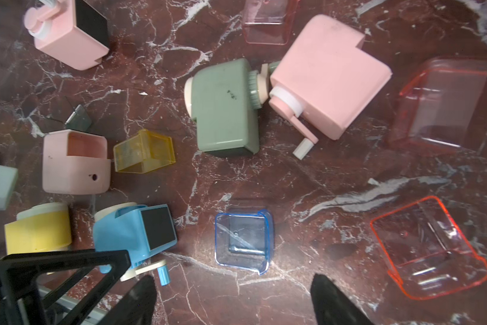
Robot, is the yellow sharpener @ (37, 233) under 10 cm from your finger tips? No
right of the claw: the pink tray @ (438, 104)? Yes
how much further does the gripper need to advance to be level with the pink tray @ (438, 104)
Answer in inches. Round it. 3 in
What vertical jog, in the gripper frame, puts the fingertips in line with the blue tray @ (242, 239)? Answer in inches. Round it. 3 in down
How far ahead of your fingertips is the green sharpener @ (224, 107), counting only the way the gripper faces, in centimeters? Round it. 12 cm
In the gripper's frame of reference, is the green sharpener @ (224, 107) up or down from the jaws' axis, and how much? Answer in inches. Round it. 2 in up
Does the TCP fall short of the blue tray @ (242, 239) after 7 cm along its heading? Yes
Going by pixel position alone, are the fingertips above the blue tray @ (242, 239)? No
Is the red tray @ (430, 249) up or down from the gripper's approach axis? Down
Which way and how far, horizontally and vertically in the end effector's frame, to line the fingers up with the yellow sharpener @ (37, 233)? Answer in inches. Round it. 11 in to the left and 4 in down
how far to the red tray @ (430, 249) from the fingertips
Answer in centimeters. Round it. 19 cm
